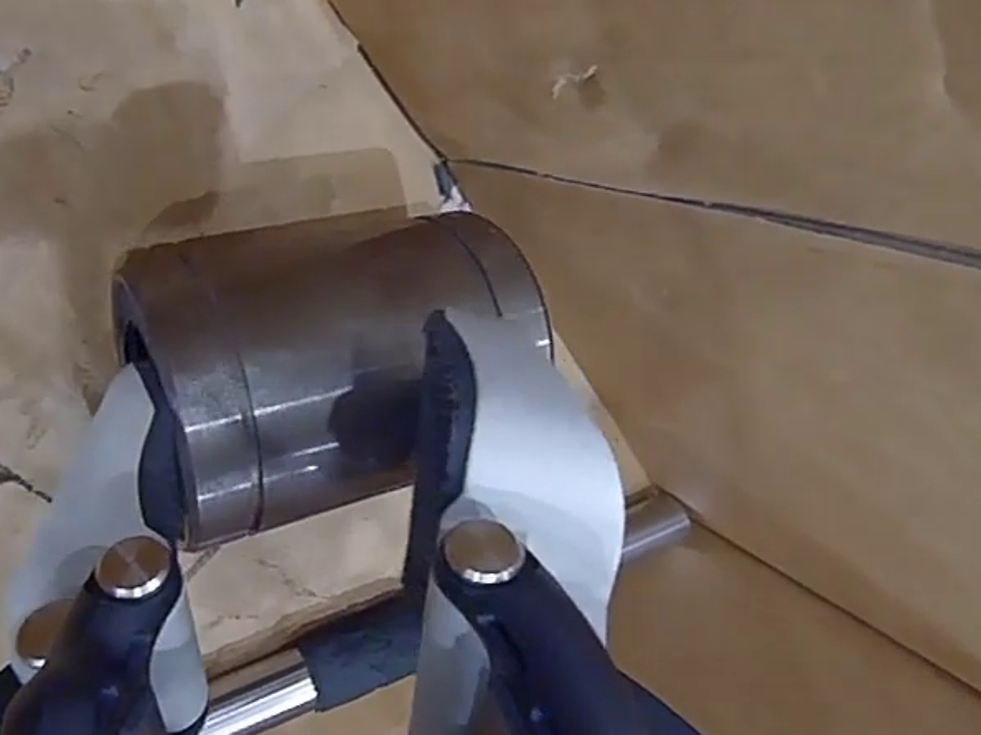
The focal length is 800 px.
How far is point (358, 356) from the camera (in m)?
0.138
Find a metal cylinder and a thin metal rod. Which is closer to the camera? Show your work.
Metal cylinder: pixel (277, 340), depth ≈ 13.1 cm
Thin metal rod: pixel (269, 691), depth ≈ 18.5 cm
Compare the depths: 13.1 < 18.5
Closer to the camera: metal cylinder
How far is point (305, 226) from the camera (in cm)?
15.6
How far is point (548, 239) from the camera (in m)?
0.164
